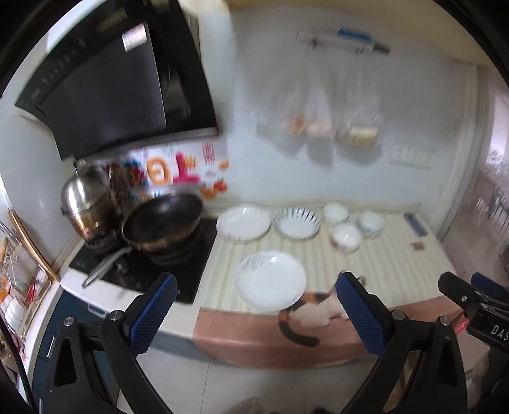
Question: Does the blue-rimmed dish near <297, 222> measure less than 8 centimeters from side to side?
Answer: No.

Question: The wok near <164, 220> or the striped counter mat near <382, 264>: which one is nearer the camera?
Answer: The striped counter mat.

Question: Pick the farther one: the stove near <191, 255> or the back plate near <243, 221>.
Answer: The back plate.

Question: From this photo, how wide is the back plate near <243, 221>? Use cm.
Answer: 21.3 centimeters.

